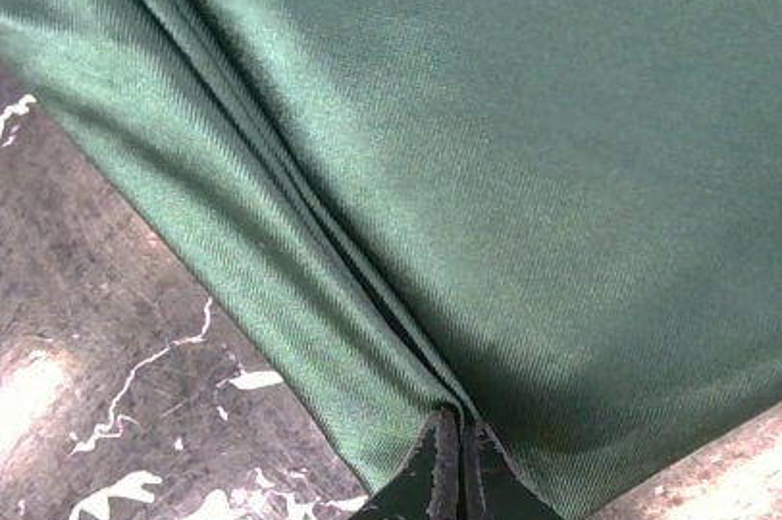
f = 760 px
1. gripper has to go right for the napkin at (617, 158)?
Yes
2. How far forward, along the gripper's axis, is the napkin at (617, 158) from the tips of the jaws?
To be level with the napkin at (617, 158), the gripper must still advance 0.027 m.
